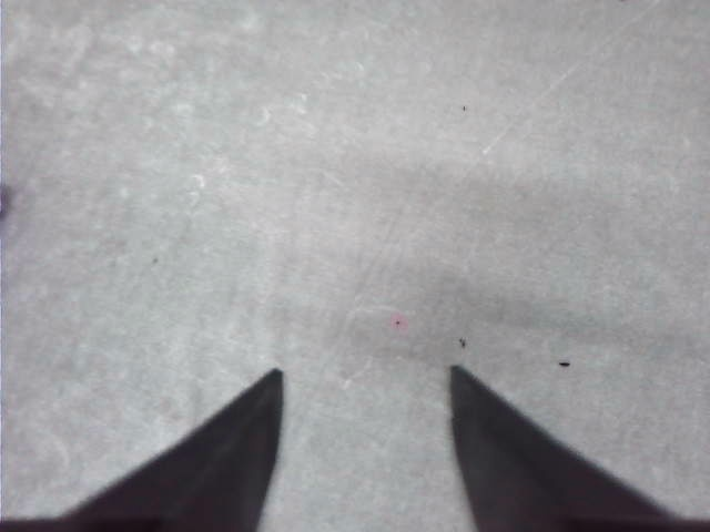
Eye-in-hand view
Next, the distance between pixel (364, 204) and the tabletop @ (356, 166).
~0.027 meters

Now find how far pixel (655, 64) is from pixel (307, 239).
~0.242 meters

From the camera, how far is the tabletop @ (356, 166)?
~0.318 meters

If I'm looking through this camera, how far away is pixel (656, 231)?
~0.281 meters

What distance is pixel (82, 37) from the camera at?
~0.384 meters

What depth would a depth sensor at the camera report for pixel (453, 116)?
~0.320 meters

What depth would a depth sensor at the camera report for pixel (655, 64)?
~0.313 meters

